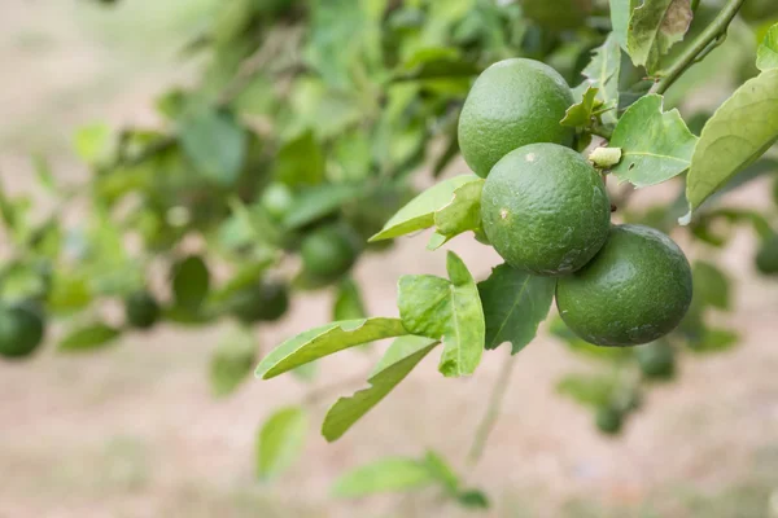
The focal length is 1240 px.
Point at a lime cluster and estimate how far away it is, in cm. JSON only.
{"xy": [565, 213], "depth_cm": 42.4}
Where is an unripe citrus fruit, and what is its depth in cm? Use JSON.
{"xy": [628, 289], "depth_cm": 43.8}
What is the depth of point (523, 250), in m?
0.432
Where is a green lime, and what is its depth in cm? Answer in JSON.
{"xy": [545, 209], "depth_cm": 42.7}
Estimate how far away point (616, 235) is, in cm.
45.2
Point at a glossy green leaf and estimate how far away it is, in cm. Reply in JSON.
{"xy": [327, 343], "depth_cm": 43.0}
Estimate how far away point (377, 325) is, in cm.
43.9
